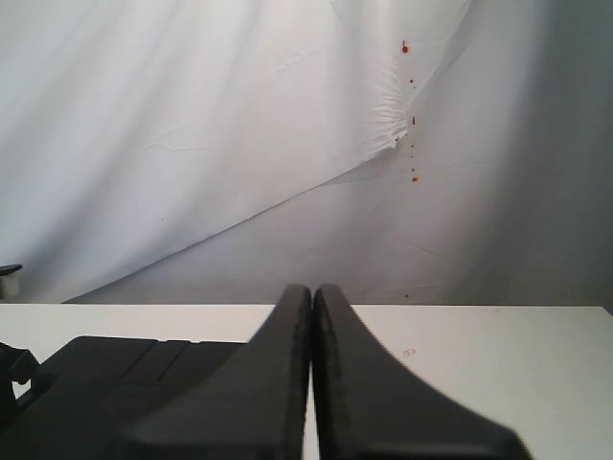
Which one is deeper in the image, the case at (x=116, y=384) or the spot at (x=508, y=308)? spot at (x=508, y=308)
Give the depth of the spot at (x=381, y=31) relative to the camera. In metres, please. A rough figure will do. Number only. 0.84
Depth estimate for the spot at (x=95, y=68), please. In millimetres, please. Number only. 899
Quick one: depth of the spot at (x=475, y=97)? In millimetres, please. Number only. 864
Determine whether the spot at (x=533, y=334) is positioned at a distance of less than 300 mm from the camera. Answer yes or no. no
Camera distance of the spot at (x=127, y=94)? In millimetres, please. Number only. 908
